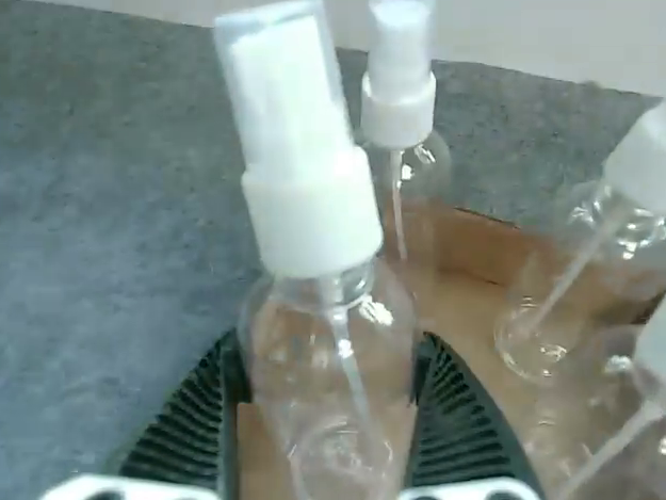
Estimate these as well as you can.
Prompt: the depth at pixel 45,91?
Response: I'd estimate 35.4 cm.

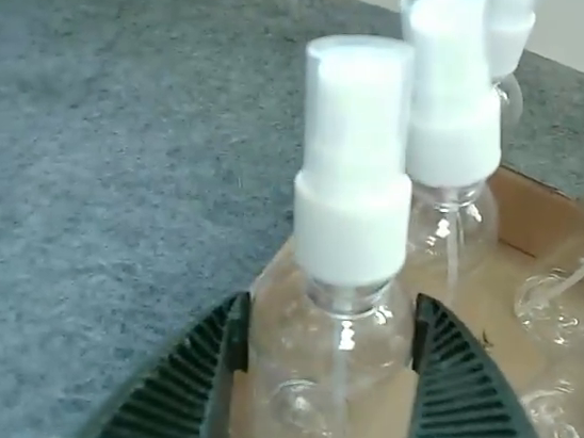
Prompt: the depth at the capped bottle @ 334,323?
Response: I'd estimate 10.0 cm.

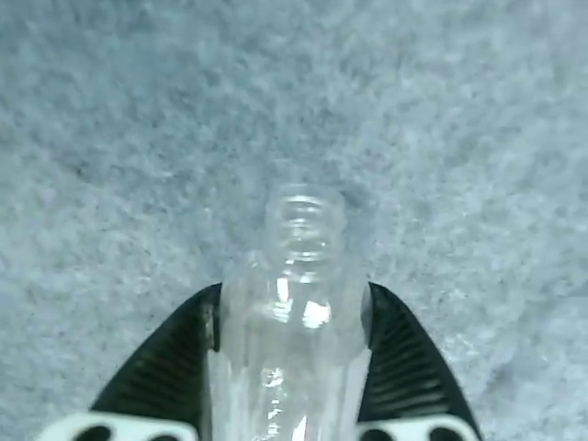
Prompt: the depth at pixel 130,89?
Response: I'd estimate 11.1 cm.

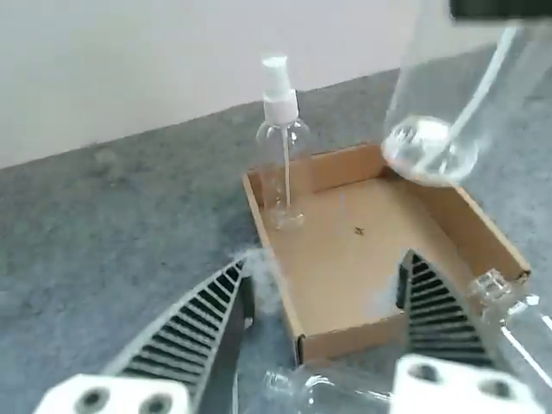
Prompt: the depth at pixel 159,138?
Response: I'd estimate 43.3 cm.

